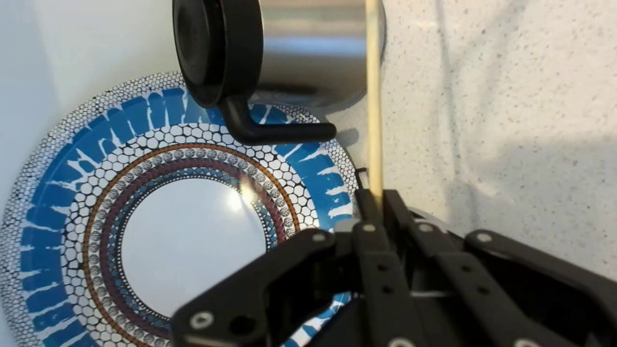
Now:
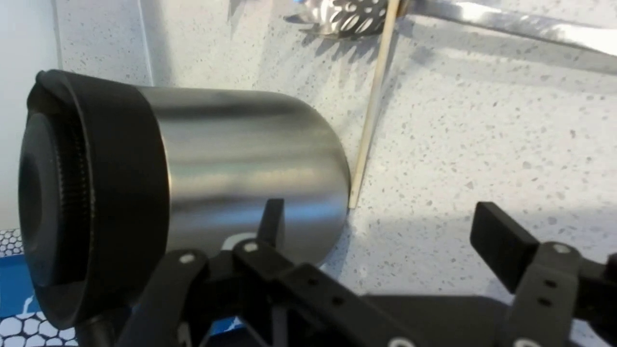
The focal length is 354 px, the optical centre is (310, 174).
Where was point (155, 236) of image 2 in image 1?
[256, 50]
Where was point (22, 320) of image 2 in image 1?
[182, 127]
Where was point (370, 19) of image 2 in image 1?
out of view
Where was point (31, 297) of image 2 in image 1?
[184, 114]
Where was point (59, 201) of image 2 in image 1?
[206, 28]
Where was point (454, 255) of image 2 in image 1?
[452, 67]
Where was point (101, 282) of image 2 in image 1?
[231, 75]
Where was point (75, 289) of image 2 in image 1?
[216, 85]
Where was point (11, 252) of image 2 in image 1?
[169, 87]
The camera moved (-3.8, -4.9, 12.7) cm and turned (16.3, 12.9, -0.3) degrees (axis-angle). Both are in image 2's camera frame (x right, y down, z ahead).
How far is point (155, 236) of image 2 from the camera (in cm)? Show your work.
Same point in image 1: (256, 50)
Lens distortion: small
Without the rotation = (256, 50) rotated by (-16.3, -12.9, 0.3) degrees = (176, 151)
Parallax in y = 151 − 236 = -85 px
Pixels from centre = 151 − 174 = -23 px
Depth = (focal length × move down − pixels from centre × move ahead) / parallax = (354 × (-4.9) − (-23) × 12.7) / (-85) = (-1734.6 − (-292.1)) / (-85) = -1442.5 / (-85) = 17.0 cm
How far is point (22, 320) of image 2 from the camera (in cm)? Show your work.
Same point in image 1: (182, 127)
Lens distortion: small
Without the rotation = (182, 127) rotated by (-16.3, -12.9, 0.3) degrees = (81, 228)
Parallax in y = 228 − 320 = -92 px
Pixels from centre = 228 − 174 = 54 px
Depth = (focal length × move down − pixels from centre × move ahead) / parallax = (354 × (-4.9) − 54 × 12.7) / (-92) = (-1734.6 − 685.8) / (-92) = -2420.4 / (-92) = 26.3 cm
